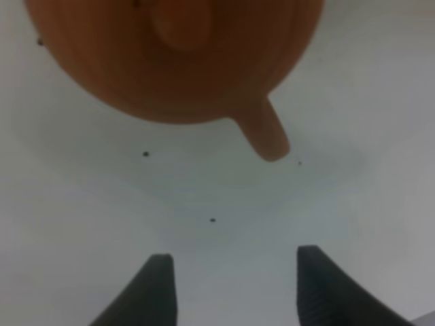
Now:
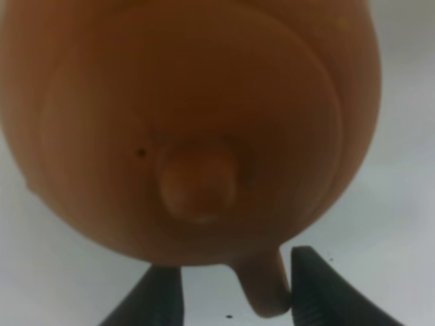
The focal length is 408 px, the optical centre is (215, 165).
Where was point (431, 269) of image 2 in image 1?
[385, 171]
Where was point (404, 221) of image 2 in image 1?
[360, 123]
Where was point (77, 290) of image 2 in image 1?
[71, 189]
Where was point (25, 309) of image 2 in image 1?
[24, 208]
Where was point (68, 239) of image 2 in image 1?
[61, 137]
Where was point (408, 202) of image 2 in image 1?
[363, 104]
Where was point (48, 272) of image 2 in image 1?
[44, 170]
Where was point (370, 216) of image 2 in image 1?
[329, 119]
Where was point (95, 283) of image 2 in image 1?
[87, 182]
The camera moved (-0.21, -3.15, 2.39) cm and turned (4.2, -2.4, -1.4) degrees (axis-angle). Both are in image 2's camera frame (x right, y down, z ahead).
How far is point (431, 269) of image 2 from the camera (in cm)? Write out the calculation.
In image 1: (385, 171)
Lens distortion: small
Corrected for the turn = (385, 171) rotated by (-4.2, 2.4, 1.4) degrees = (406, 206)
Disparity in y = 206 - 269 = -63 px
Pixels from centre = 206 - 165 = 41 px
Depth = (focal length · move down - pixels from centre · move ahead) / disparity = (408 · (-3.15) - 41 · 2.39) / (-63) = (-1285.2 - 97.99) / (-63) = -1383.19 / (-63) = 22.0 cm
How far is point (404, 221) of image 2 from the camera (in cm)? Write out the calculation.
In image 1: (360, 123)
Lens distortion: small
Corrected for the turn = (360, 123) rotated by (-4.2, 2.4, 1.4) degrees = (379, 156)
Disparity in y = 156 - 221 = -65 px
Pixels from centre = 156 - 165 = -9 px
Depth = (focal length · move down - pixels from centre · move ahead) / disparity = (408 · (-3.15) - (-9) · 2.39) / (-65) = (-1285.2 - (-21.51)) / (-65) = -1263.69 / (-65) = 19.4 cm
